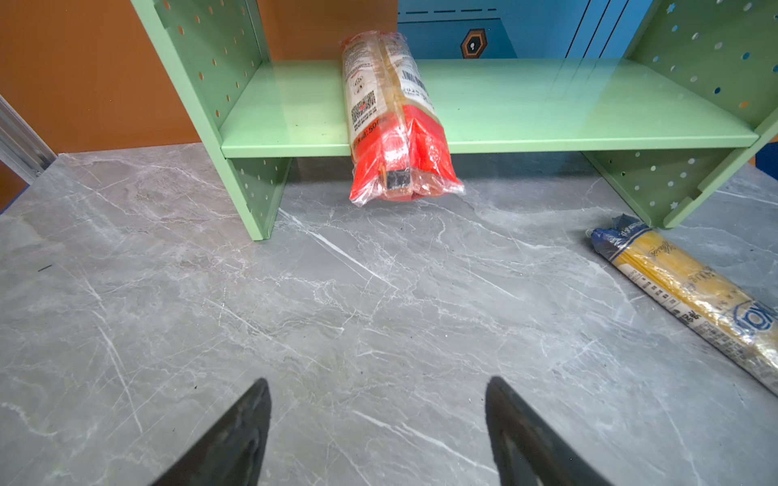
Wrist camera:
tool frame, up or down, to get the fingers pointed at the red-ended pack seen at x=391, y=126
Up

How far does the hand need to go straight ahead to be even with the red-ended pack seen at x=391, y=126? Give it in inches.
5.0 inches

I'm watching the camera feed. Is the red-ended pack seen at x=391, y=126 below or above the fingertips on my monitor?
Above

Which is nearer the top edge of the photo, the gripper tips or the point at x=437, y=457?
The gripper tips

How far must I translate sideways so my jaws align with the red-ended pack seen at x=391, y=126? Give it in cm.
Right: 1.0 centimetres

